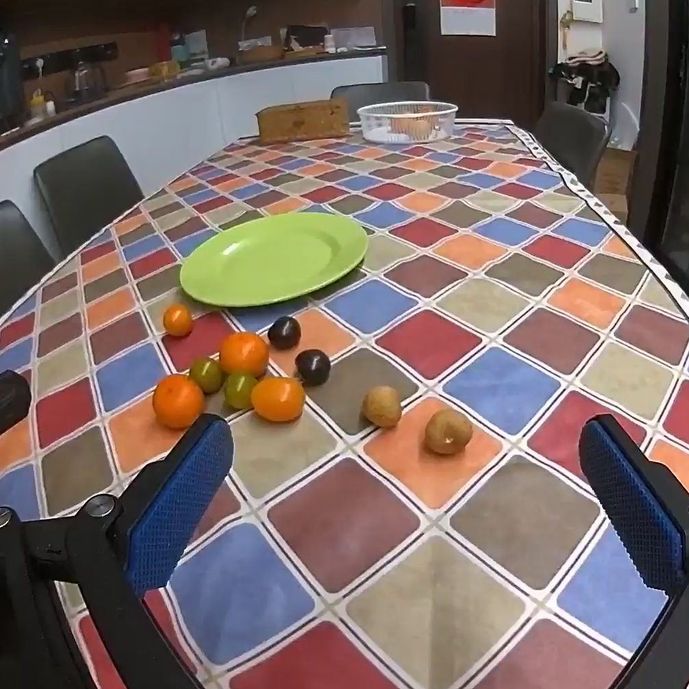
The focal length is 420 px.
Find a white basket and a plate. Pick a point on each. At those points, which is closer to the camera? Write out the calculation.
White basket: at (413, 120), depth ~ 93.6 cm
Plate: at (276, 259), depth ~ 47.9 cm
Compare the depths: 47.9 < 93.6
Closer to the camera: plate
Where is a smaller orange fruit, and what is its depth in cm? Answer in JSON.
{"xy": [177, 398], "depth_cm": 25.7}
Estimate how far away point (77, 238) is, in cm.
92.5
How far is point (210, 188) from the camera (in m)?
0.78
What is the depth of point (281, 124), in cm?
107.1
